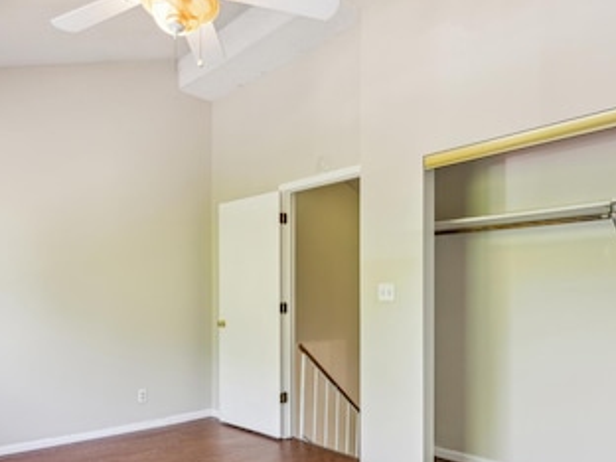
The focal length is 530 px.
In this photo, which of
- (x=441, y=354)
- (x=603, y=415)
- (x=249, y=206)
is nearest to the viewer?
(x=603, y=415)

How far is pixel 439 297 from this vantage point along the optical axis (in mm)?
3812

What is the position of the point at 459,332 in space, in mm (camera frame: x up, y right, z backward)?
(-710, 994, -3697)

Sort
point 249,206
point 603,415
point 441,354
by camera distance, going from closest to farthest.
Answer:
point 603,415 → point 441,354 → point 249,206

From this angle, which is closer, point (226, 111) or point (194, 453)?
point (194, 453)

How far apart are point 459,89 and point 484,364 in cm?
171

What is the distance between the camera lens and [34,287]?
3.69 meters

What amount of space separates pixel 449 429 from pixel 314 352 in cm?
138

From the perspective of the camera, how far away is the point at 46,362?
144 inches

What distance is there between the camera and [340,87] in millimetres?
3935

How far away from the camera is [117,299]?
4142mm

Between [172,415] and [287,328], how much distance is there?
1.33m

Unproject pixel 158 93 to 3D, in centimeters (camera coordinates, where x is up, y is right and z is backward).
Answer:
(117, -133, -463)

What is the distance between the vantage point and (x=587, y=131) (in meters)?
2.69

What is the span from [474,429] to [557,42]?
90.8 inches

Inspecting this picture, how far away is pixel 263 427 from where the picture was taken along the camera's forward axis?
413 centimetres

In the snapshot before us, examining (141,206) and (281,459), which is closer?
(281,459)

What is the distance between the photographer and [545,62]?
9.20ft

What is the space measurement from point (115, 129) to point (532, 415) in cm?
368

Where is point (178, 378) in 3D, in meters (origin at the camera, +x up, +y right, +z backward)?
(-1.32, -1.17, -4.46)

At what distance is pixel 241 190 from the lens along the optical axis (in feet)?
15.4

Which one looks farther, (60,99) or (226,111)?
(226,111)

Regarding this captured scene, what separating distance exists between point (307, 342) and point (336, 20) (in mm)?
2511
